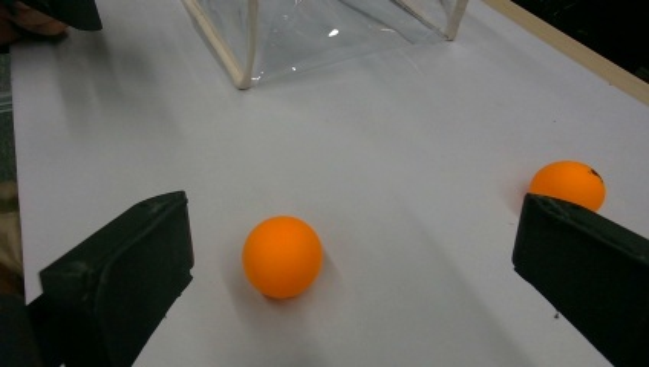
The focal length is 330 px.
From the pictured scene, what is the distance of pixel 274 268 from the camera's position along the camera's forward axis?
0.151 metres

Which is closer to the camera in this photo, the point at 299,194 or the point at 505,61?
the point at 299,194

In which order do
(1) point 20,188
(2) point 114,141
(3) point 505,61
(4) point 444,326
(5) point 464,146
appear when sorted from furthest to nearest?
(3) point 505,61
(5) point 464,146
(2) point 114,141
(1) point 20,188
(4) point 444,326

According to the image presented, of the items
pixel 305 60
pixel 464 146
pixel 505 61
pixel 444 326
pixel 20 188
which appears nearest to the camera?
pixel 444 326

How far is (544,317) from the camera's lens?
0.181 meters

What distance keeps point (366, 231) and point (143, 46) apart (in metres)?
0.251

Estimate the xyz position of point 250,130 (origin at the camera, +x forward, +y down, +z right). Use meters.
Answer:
(0.241, -0.039, -0.053)

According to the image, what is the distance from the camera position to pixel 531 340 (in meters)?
0.173

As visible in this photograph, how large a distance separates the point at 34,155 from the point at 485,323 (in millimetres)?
286

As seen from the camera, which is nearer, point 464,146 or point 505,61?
point 464,146

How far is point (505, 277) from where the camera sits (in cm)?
19.3

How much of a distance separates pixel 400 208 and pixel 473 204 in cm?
5.2

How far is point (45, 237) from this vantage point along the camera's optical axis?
17.7 centimetres

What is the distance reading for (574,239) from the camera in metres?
0.070

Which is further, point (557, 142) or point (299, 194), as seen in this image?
point (557, 142)

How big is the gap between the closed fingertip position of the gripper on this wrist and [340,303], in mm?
82

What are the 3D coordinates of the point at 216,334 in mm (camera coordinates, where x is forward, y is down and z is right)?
(159, 72, -51)

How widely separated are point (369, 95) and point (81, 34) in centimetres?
25.6

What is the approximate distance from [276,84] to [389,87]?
0.321 feet

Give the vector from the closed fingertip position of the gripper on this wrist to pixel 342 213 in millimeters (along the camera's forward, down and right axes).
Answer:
(96, 10, 3)

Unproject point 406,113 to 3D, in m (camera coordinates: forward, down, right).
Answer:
(0.272, -0.058, 0.068)

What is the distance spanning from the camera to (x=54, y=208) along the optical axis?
188 mm

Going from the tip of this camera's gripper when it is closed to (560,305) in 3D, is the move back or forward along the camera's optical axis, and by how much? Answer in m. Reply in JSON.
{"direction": "back", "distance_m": 0.037}

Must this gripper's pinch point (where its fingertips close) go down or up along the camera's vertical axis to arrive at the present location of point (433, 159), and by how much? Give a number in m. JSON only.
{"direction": "up", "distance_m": 0.026}

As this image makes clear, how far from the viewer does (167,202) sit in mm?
77

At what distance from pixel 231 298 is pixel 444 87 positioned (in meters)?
0.250

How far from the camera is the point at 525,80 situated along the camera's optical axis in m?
0.321
